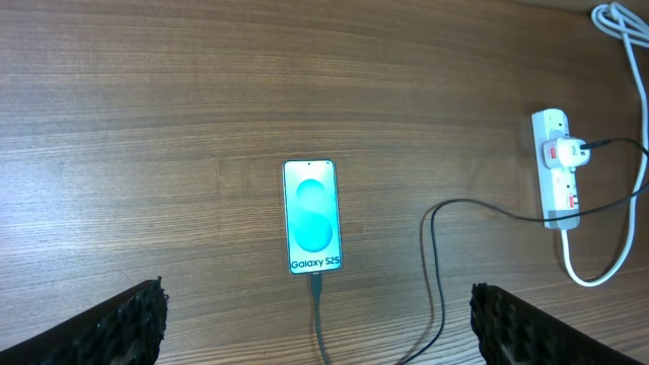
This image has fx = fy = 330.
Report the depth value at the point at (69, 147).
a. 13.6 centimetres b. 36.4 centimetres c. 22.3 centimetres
b
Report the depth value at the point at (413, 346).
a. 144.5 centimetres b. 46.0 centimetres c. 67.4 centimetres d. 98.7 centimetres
b
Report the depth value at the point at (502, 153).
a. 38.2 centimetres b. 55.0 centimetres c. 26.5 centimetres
b
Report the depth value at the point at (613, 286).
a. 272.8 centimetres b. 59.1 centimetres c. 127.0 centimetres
b
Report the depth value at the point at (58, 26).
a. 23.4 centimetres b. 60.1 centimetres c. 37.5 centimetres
c
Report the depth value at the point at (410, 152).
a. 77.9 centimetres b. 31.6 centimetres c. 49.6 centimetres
c
